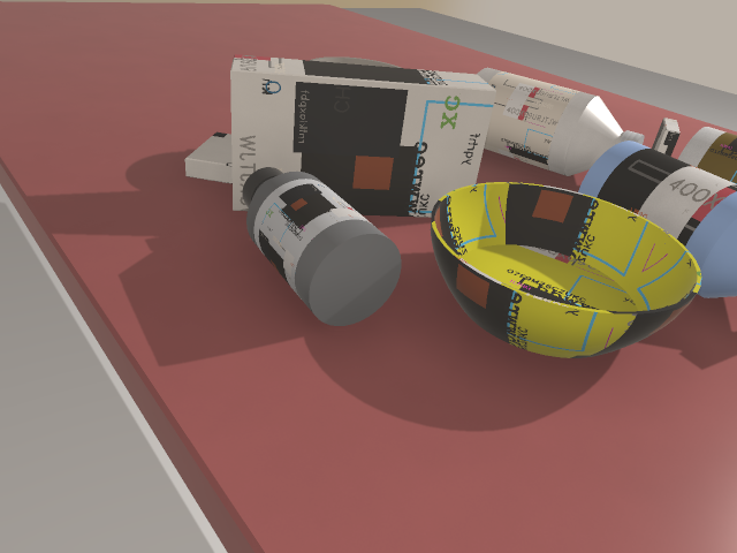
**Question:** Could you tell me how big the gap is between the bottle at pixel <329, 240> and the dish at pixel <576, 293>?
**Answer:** 2.0 centimetres

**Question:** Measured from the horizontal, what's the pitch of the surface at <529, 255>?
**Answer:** 0 deg

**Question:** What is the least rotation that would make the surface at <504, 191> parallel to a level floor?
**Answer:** 80 deg

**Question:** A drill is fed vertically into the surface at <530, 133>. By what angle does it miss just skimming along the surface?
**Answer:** 1 deg

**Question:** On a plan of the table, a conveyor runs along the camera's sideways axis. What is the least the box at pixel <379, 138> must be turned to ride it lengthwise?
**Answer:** 8 deg

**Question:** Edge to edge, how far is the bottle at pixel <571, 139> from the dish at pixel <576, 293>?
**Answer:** 12.2 centimetres

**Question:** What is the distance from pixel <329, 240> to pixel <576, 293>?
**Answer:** 15.1 centimetres

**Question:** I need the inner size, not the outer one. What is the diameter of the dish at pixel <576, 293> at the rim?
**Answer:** 13.4 centimetres

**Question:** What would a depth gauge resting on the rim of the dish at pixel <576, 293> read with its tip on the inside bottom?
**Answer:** 3.5 centimetres

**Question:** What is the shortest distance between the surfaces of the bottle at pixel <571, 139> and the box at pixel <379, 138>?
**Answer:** 9.1 centimetres

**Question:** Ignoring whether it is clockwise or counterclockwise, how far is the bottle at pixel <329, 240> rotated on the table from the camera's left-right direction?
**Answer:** 58 deg

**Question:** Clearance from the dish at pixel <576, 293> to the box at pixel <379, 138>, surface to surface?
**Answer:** 3.3 centimetres

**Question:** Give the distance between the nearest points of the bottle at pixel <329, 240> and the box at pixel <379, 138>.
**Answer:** 1.6 centimetres

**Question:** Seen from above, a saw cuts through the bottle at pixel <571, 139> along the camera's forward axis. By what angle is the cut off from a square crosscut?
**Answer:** 37 deg

